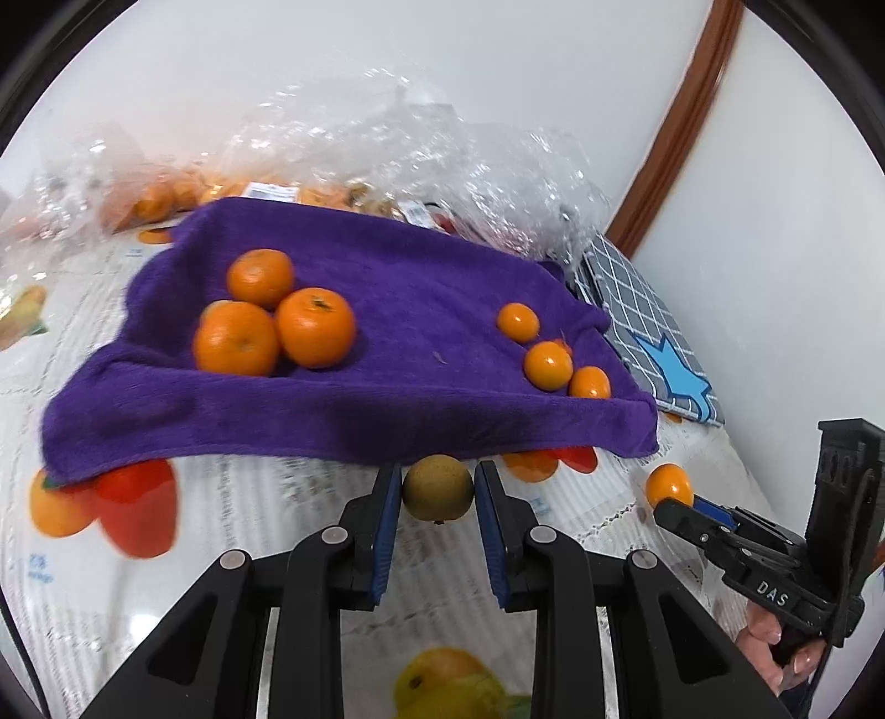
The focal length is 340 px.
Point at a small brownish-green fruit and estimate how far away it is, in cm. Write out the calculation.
Pixel: (437, 485)
Edges: (438, 454), (438, 522)
Size in pixels = 522 - 454 = 68 px
Physical size ~ 2.4 cm
Distance = focal length * physical size / size in pixels = 340 * 2.4 / 68 = 12.0 cm
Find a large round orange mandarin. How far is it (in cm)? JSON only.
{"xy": [315, 321], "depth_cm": 15.1}
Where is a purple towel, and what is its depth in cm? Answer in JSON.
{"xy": [443, 395], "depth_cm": 14.6}
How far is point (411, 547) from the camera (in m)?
0.131
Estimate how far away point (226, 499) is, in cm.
11.2
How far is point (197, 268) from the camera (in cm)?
16.9
